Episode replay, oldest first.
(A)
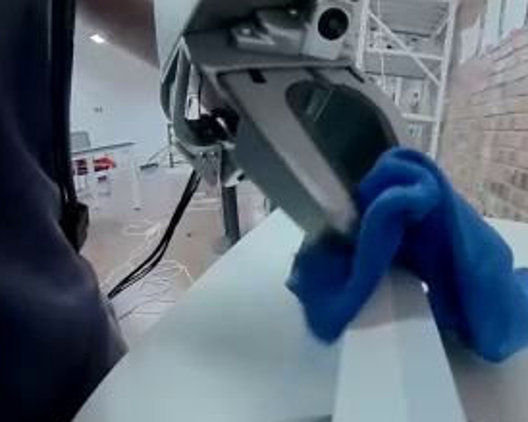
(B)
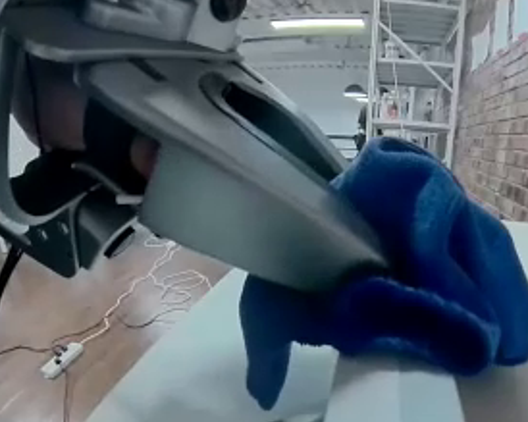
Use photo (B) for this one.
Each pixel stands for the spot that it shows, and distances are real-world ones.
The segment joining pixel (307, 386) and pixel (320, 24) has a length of 4.51 m.
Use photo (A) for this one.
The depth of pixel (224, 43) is 0.14 m.
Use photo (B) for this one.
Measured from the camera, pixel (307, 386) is 0.12 m away.
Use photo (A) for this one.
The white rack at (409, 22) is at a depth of 2.08 m.
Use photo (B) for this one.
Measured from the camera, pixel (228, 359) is 0.15 m away.
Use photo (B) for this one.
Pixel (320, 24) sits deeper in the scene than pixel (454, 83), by 2.09 m.
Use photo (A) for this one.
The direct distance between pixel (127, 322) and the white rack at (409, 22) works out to 2.83 m.
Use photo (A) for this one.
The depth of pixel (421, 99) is 2.30 m.
